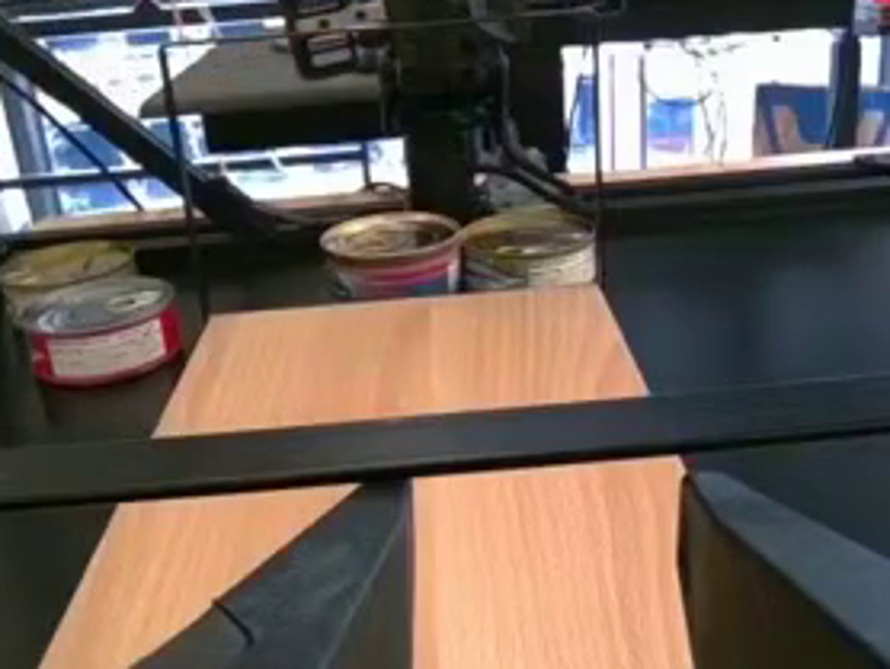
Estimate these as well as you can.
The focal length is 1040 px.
Suppose a robot labels objects in order along a horizontal pass, and the gold-lidded can at (529, 244) gets a later label than the red-sided can at (104, 324). Did it start at the left or right?
=> left
Does dragging the red-sided can at (104, 324) rightward take it away from the middle of the image?
=> no
